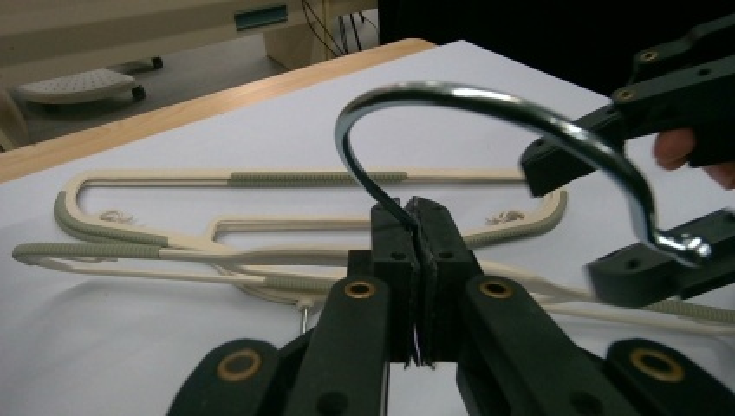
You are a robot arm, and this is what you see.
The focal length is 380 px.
For the spot at pixel (110, 61) versus the spot at pixel (300, 203), closer to the camera is the spot at pixel (300, 203).
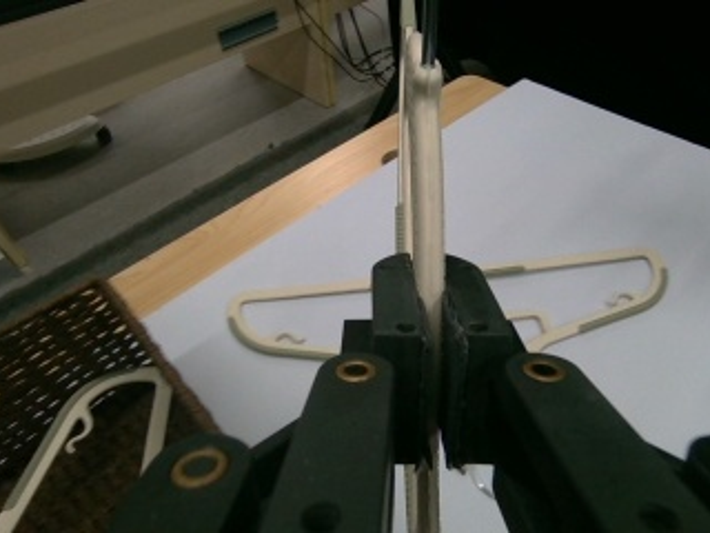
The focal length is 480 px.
For the spot at pixel (455, 92) versus the spot at pixel (331, 192), closer to the camera is the spot at pixel (331, 192).
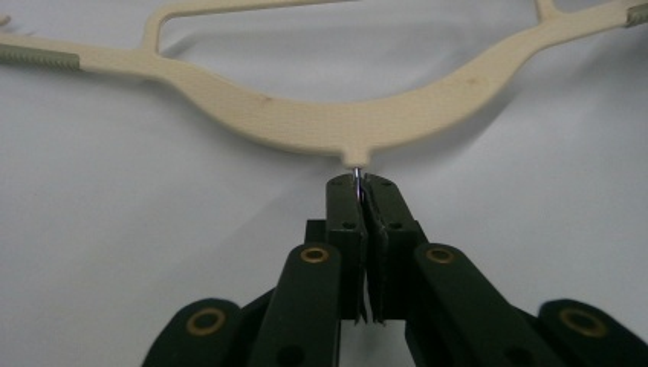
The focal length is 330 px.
For the spot at pixel (315, 29) versus the spot at pixel (48, 248), closer to the camera is the spot at pixel (48, 248).
